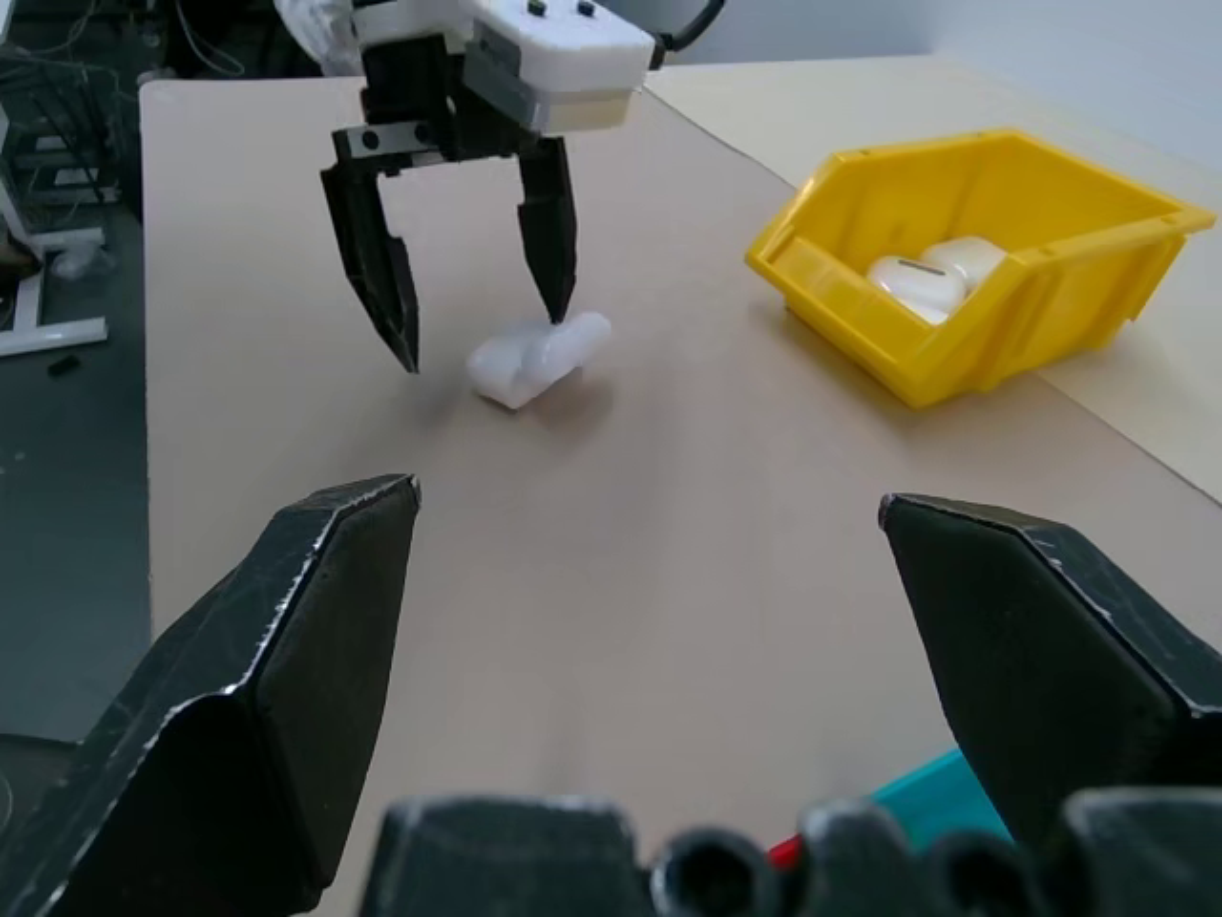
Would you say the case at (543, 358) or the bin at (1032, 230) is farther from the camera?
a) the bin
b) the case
a
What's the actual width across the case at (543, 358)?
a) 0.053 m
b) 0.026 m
b
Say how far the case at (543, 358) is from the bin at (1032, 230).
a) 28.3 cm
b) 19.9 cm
a
